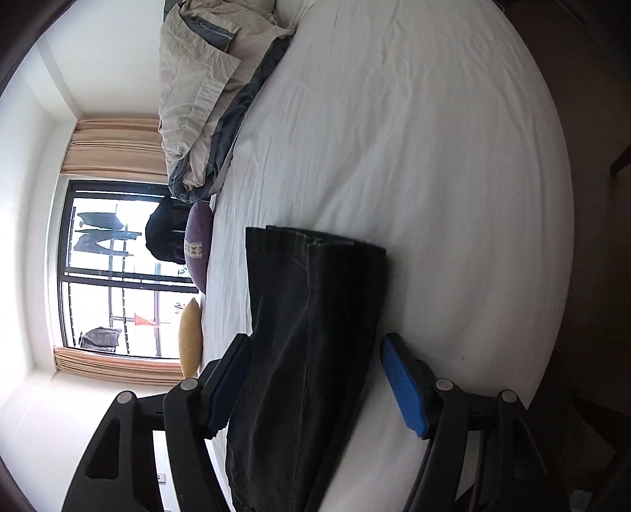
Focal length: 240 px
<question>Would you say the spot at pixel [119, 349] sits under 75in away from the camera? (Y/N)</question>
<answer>N</answer>
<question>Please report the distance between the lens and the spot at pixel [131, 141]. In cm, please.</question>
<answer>193.2</answer>
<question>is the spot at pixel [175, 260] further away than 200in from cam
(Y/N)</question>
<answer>N</answer>
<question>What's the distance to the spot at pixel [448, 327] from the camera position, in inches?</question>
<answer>4.0</answer>
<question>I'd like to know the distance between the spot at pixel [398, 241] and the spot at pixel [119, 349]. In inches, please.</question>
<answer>152.3</answer>
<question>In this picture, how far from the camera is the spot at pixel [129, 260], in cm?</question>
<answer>257.6</answer>
